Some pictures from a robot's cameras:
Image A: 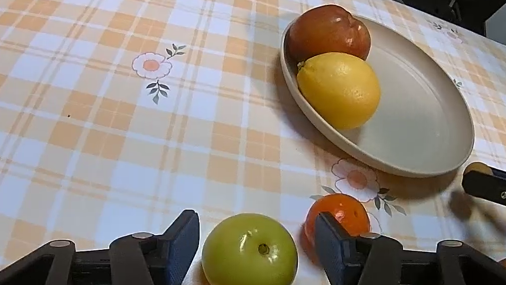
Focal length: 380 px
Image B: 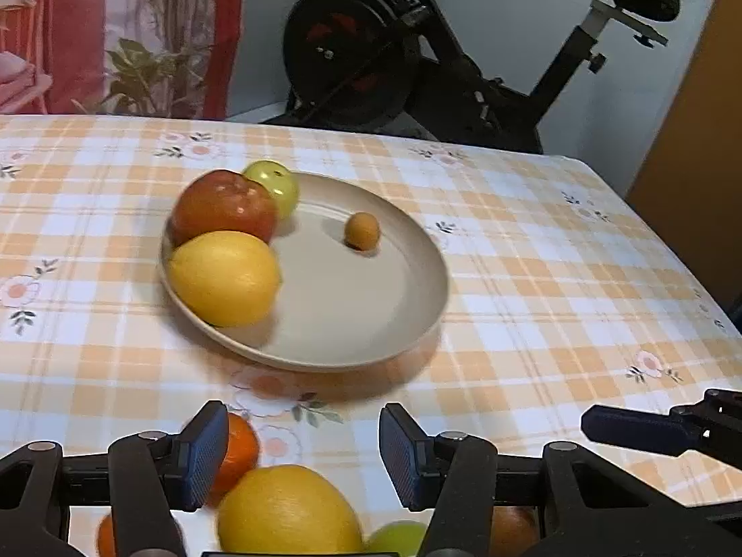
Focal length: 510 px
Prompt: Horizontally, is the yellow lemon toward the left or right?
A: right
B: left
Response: B

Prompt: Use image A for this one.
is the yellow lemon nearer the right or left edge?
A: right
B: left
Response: A

